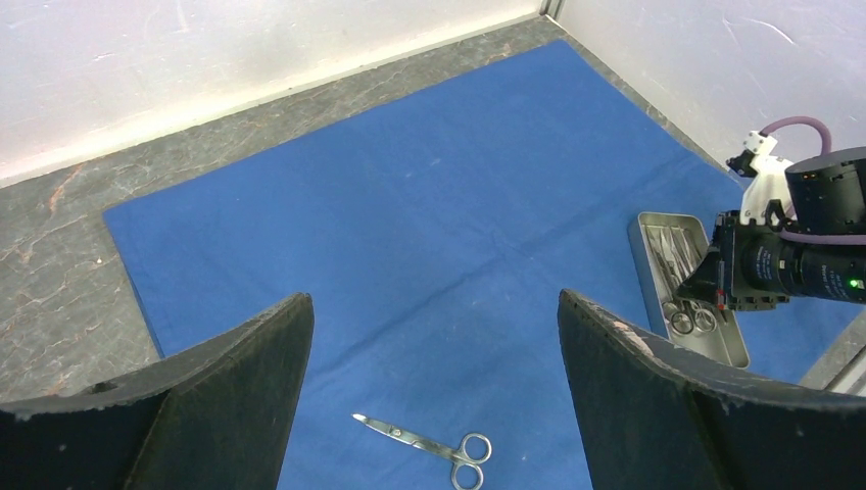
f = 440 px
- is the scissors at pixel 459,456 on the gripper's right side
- Yes.
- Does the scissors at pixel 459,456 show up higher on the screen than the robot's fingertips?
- No.
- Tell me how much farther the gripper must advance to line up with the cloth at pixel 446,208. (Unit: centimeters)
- 31.1 cm.
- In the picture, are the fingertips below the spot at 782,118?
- Yes.
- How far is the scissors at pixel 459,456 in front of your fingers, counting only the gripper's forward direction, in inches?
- 1.1 in.
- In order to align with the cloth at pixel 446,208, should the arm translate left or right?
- Right.
